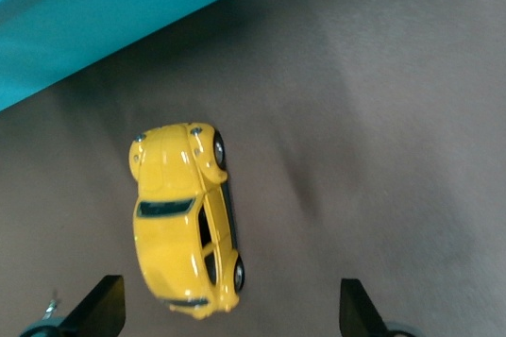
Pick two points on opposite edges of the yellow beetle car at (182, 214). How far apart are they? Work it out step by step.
Real span ≈ 8.7 cm
Edges: (168, 126), (199, 319)
Span in pixels = √((199 - 168)² + (319 - 126)²) = 195 px
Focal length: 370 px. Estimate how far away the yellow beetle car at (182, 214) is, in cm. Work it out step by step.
Distance from the camera = focal length · real span / span in pixels = 370 · 8.7 / 195 = 16.5 cm
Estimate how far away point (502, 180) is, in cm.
15.0
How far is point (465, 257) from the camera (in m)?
0.16
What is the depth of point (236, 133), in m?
0.18
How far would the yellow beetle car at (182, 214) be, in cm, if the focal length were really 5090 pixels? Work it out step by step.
Distance from the camera = focal length · real span / span in pixels = 5090 · 8.7 / 195 = 227.1 cm
